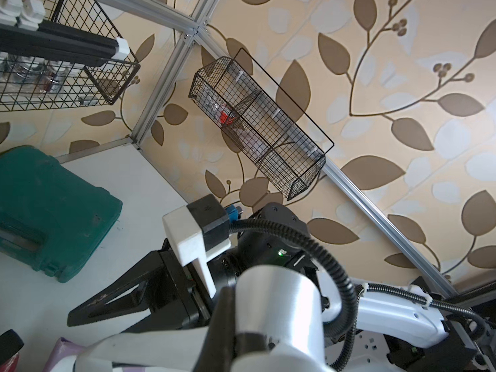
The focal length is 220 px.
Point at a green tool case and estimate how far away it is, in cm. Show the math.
Pixel: (22, 206)
Edge pixels: (2, 252), (47, 155)
Size in the image = sqrt((47 - 2)^2 + (252 - 155)^2) = 107 px
Physical size ≈ 20.0 cm
Depth = focal length * physical size / size in the image = 220 * 20.0 / 107 = 41.1 cm
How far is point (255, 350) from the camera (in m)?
0.062
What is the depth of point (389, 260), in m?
0.668
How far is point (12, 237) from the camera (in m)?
0.411
